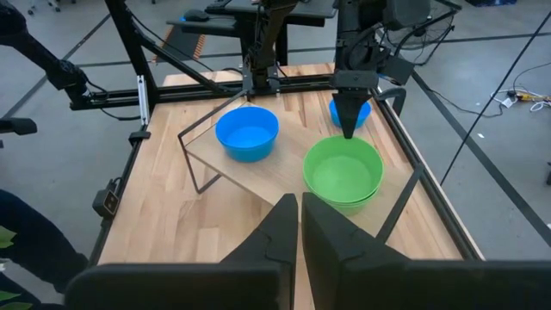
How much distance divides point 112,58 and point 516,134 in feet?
12.344

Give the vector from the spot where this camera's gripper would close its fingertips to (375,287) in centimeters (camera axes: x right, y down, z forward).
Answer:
(0.6, 0.3, -6.3)

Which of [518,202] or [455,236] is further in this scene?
[518,202]

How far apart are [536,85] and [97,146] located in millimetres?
3613

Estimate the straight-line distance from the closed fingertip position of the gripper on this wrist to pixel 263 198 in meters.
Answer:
0.373

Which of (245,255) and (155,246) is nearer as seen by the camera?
(245,255)

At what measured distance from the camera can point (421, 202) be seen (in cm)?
62.0

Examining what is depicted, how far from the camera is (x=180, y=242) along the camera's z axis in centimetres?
58.1

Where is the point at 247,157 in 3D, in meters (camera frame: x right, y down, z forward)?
(-0.048, 0.001, 0.518)

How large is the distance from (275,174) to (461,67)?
2.940 meters

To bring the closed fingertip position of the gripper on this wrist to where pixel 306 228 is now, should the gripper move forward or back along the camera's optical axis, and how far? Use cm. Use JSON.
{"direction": "back", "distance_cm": 1.8}

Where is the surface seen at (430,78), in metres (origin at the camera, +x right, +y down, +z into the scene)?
(1.444, -0.718, 2.555)

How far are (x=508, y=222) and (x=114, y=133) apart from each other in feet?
8.651

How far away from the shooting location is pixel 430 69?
2663mm

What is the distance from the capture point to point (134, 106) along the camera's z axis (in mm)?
992

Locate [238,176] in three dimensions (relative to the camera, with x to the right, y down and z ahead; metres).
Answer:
(-0.065, 0.037, 0.511)

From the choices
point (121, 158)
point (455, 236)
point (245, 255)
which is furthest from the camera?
point (121, 158)

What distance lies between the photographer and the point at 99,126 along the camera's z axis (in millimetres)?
2207

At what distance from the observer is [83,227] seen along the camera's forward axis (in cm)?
156.3

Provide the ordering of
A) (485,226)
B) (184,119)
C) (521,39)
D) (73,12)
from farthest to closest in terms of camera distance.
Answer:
1. (73,12)
2. (521,39)
3. (485,226)
4. (184,119)

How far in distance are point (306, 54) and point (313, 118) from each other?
238.2 cm

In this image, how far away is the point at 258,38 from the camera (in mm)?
758

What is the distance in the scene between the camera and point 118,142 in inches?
81.16

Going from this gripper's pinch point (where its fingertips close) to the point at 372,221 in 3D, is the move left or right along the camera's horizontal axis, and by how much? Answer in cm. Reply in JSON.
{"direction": "right", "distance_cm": 14.4}

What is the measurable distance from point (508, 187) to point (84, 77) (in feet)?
7.271

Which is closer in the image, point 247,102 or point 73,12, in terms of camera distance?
point 247,102

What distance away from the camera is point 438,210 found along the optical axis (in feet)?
1.966
